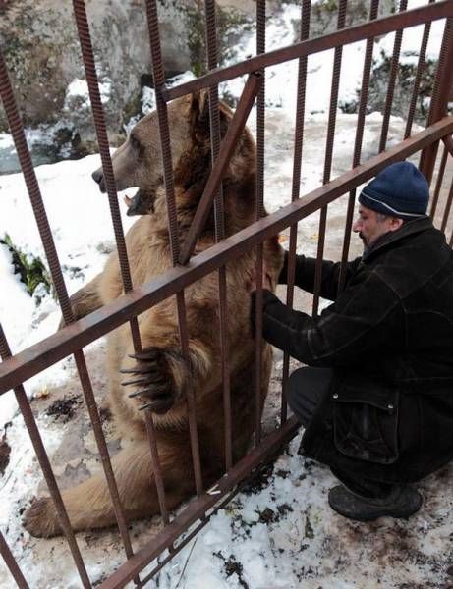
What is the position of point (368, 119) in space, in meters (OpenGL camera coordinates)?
(1.96, 2.41, -7.67)

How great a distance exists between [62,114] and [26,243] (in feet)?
20.0

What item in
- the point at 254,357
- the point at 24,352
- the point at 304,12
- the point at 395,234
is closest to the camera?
the point at 24,352

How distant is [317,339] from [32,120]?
10357mm

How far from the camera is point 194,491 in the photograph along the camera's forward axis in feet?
9.55

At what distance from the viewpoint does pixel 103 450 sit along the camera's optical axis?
2.02m

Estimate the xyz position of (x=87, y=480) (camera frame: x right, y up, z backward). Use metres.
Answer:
(-0.72, -0.97, -2.91)

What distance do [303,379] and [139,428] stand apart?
2.90 feet

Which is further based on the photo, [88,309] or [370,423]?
[88,309]

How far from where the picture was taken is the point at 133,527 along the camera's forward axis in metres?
2.83

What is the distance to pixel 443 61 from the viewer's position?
2744 millimetres

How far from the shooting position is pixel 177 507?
2.88m

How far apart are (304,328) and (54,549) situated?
1.66 meters

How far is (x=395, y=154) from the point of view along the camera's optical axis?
2.71 m

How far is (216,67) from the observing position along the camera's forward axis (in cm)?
178

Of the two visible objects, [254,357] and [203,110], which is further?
[254,357]

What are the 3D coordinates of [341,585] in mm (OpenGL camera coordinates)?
(506, -1282, -2455)

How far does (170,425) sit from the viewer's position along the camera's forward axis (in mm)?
2734

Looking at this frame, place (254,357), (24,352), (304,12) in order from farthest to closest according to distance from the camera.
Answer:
(254,357), (304,12), (24,352)

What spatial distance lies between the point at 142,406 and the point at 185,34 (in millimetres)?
11495

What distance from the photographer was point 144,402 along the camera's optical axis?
2256mm

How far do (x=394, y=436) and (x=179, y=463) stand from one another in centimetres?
106

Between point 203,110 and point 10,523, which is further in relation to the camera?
point 10,523
